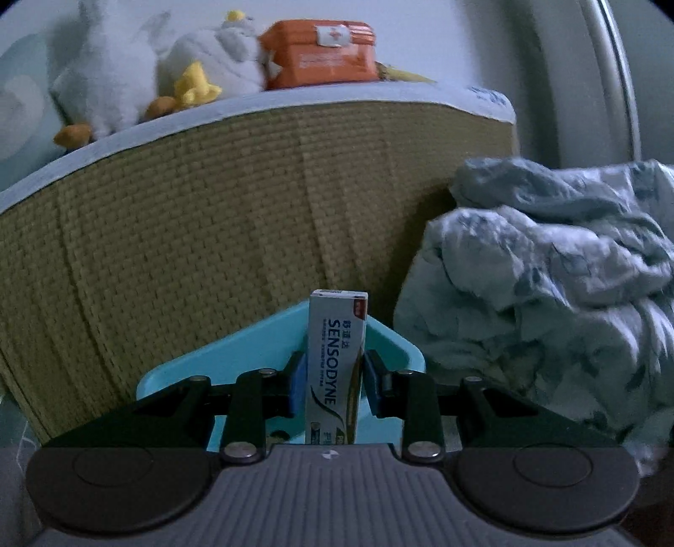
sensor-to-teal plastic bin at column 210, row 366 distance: 328 millimeters.
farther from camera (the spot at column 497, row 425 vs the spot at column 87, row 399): The spot at column 87, row 399.
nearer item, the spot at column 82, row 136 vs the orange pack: The spot at column 82, row 136.
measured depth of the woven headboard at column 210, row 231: 372 millimeters.
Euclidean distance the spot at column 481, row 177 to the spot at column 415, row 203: 129 millimeters.
